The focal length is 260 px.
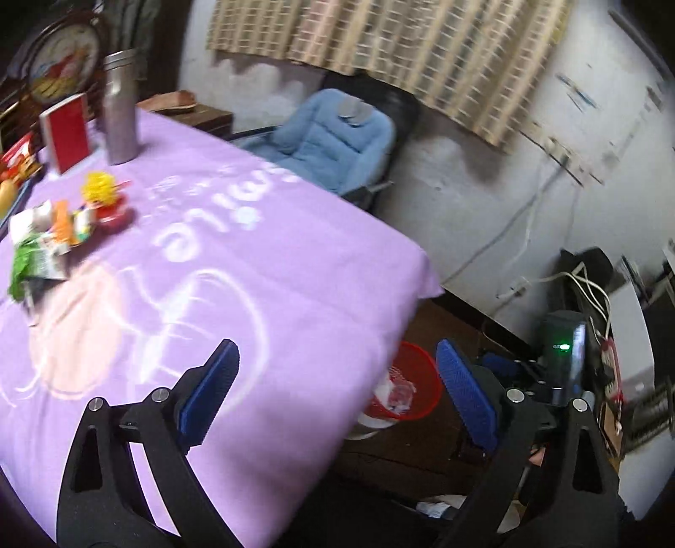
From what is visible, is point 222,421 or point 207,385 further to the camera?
point 222,421

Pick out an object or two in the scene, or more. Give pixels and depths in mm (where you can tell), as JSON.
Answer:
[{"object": "purple tablecloth", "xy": [211, 261], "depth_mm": 242}, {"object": "red box", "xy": [68, 133]}, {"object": "small red-and-yellow toy", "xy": [106, 198]}, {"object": "red mesh waste basket", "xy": [411, 386]}, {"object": "steel flask", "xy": [120, 110]}, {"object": "blue padded chair", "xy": [325, 143], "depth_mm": 817}]

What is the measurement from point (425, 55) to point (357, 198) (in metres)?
0.513

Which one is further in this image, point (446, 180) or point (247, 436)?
point (446, 180)

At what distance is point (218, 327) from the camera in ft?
0.666

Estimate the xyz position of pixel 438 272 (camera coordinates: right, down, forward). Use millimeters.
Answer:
(485, 2, 1191)

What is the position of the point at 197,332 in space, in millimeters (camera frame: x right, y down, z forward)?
(-120, 52, 194)

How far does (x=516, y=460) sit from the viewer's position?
0.130 feet

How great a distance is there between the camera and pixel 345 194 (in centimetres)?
64.9

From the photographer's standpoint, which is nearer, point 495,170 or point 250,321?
point 250,321

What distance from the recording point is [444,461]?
2.572 feet

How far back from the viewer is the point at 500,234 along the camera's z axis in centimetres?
91.9

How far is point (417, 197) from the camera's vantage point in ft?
3.346

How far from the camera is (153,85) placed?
0.979m

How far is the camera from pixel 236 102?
1090 mm

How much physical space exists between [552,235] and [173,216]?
1.190 meters

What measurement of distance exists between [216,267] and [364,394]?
7.26 inches

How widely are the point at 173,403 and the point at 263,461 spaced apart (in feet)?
0.406
